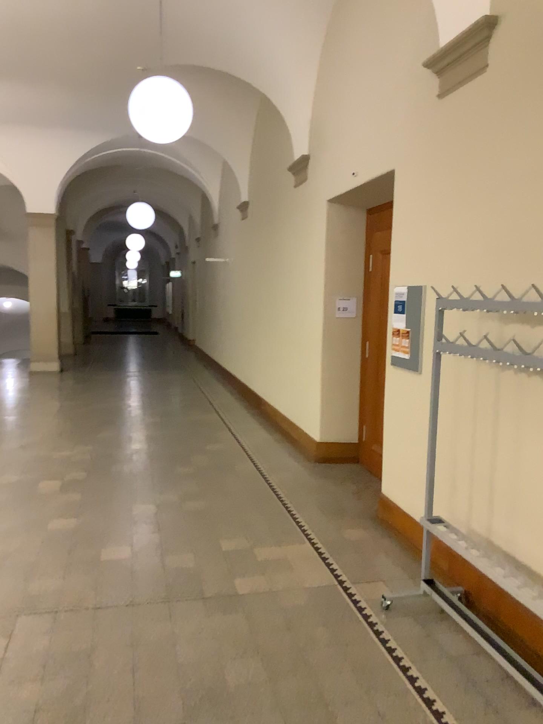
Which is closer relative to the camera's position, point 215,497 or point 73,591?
point 73,591

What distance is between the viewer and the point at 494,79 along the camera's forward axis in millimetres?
3213

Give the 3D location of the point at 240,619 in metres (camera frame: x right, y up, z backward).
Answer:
(-0.16, -1.42, -3.21)

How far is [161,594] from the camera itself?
11.3 ft

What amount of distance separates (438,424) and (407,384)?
532 millimetres

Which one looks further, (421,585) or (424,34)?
(424,34)

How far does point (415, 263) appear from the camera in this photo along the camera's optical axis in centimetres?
415

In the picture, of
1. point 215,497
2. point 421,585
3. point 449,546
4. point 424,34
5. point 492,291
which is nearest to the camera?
point 449,546

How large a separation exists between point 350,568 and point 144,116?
3649 mm

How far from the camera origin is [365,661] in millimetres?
2863

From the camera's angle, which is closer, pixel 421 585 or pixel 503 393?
pixel 503 393

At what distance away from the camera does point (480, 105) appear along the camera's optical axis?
335cm

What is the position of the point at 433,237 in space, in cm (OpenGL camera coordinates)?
(106, 76, -391)

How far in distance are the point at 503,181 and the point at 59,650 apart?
325 cm

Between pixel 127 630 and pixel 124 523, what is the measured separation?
1.41 metres

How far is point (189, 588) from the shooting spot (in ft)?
11.6

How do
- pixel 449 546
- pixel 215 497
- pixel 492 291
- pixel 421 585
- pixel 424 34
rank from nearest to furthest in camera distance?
pixel 449 546 < pixel 492 291 < pixel 421 585 < pixel 424 34 < pixel 215 497

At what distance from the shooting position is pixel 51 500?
4793mm

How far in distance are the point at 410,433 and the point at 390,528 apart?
29.2 inches

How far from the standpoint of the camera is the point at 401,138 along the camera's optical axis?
14.2 ft

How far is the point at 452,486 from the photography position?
3727 mm

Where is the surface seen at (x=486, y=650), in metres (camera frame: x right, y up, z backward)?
(1.07, -1.46, -2.96)

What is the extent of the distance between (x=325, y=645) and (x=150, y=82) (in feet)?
13.6
